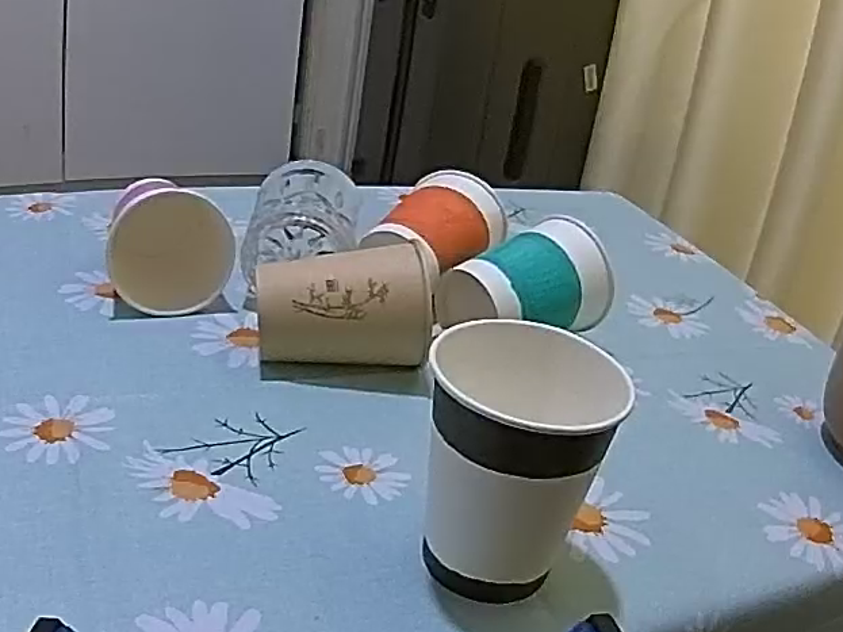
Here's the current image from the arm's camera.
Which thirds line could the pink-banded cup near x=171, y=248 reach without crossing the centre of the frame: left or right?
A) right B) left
B)

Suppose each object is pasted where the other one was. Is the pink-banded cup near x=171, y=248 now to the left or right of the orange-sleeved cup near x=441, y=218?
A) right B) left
A)

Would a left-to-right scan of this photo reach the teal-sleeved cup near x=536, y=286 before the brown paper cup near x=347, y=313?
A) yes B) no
B)

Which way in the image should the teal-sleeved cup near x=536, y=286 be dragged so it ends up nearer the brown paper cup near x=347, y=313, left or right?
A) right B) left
B)

